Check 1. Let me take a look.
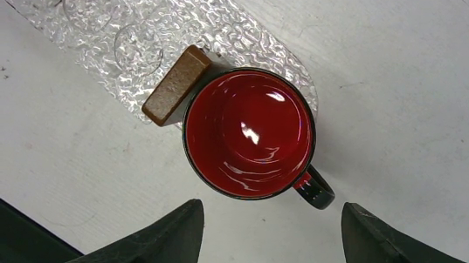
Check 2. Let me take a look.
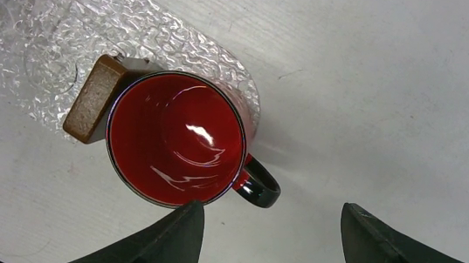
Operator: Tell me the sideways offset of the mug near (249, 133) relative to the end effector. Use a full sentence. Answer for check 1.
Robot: In the left-right direction, the mug near (249, 133) is displaced from the claw by 2 cm to the left.
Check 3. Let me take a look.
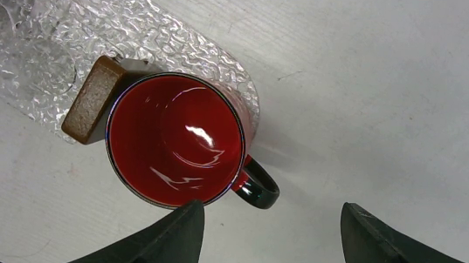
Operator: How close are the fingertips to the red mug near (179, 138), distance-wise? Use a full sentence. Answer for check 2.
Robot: The distance from the fingertips to the red mug near (179, 138) is 17 cm.
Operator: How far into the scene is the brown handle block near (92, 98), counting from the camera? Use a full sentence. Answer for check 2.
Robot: From the lens, the brown handle block near (92, 98) is about 22 cm away.
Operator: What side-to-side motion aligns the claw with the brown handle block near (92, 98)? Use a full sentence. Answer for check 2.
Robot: The arm's lateral step to align the jaws with the brown handle block near (92, 98) is 11 cm to the left.
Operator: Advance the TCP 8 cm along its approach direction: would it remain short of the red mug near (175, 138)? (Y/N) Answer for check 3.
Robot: Y
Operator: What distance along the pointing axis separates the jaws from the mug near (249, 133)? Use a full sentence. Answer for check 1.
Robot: The fingertips would draw even with the mug near (249, 133) after a forward move of 14 cm.
